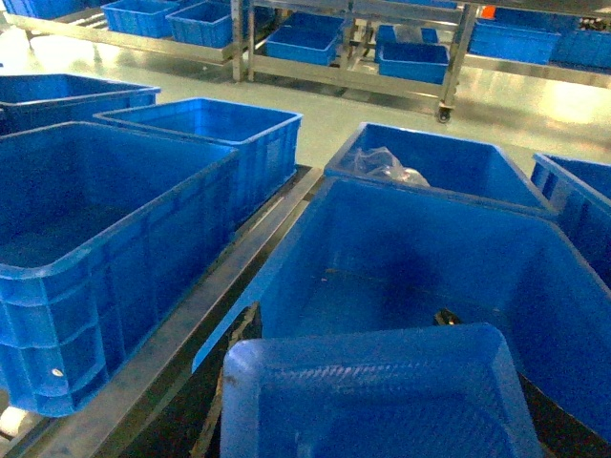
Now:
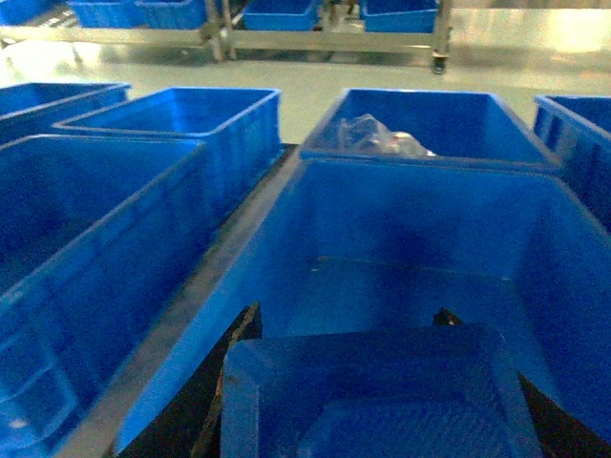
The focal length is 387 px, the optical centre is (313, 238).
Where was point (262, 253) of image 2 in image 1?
[295, 249]
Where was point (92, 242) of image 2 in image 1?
[141, 220]
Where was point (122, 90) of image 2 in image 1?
[152, 93]
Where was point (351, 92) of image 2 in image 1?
[367, 126]
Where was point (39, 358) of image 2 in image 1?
[87, 314]
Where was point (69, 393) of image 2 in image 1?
[101, 353]
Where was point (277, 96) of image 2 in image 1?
[299, 120]
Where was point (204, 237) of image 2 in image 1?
[223, 236]
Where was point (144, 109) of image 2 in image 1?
[173, 113]
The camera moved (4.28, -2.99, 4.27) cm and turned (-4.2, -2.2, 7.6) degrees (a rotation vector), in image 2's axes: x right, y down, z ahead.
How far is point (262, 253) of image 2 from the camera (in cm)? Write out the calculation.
In image 1: (295, 249)
Lens distortion: small
Corrected for the turn = (295, 249) rotated by (4.2, 2.2, -7.6) degrees = (310, 222)
Disparity in x = 310 - 262 = 48 px
Pixels from centre = 310 - 313 = -3 px
Depth = (focal length * move right - pixels from centre * move ahead) / disparity = (387 * 4.28 - (-3) * 4.27) / 48 = (1656.36 - (-12.81)) / 48 = 1669.17 / 48 = 34.8 cm
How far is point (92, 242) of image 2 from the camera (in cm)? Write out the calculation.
In image 1: (141, 220)
Lens distortion: small
Corrected for the turn = (141, 220) rotated by (4.2, 2.2, -7.6) degrees = (155, 214)
Disparity in x = 155 - 92 = 63 px
Pixels from centre = 155 - 313 = -158 px
Depth = (focal length * move right - pixels from centre * move ahead) / disparity = (387 * 4.28 - (-158) * 4.27) / 63 = (1656.36 - (-674.66)) / 63 = 2331.02 / 63 = 37.0 cm
